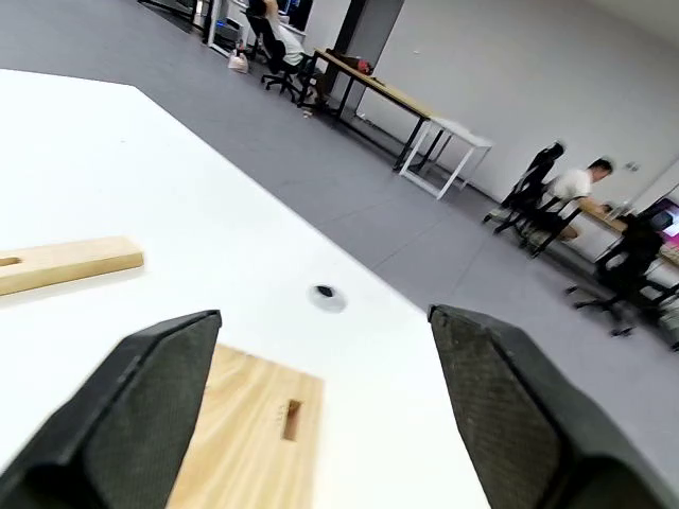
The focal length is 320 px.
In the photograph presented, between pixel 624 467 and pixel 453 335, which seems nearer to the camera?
pixel 624 467

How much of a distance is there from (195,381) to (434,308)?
74 millimetres

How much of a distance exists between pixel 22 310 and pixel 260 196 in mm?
369

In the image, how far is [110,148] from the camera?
0.50m

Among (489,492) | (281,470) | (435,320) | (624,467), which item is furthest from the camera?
(281,470)

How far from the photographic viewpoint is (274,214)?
542 mm

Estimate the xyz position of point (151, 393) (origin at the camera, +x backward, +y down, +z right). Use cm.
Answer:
(-6.4, 2.2, -3.6)

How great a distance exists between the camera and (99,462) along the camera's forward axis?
49 millimetres

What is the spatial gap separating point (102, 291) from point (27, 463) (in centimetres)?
33.1

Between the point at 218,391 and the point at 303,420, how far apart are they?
72mm

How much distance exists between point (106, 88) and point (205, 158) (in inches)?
11.01

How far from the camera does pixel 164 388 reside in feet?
0.23

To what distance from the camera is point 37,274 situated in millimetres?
283

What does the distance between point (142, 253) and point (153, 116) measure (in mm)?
430

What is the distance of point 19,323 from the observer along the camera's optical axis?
0.26 metres

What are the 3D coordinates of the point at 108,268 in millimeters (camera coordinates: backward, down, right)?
(-331, -14, -231)

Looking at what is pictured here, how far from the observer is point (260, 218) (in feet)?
1.71

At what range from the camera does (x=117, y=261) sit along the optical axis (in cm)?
33.4

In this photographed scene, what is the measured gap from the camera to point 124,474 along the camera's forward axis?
0.181 ft

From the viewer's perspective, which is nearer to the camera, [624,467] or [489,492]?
[624,467]

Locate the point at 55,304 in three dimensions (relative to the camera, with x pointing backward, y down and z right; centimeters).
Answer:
(-28.6, 2.0, -24.8)

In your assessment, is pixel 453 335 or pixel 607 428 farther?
pixel 453 335

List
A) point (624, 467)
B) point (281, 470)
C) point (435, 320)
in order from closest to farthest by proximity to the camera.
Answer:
point (624, 467) → point (435, 320) → point (281, 470)
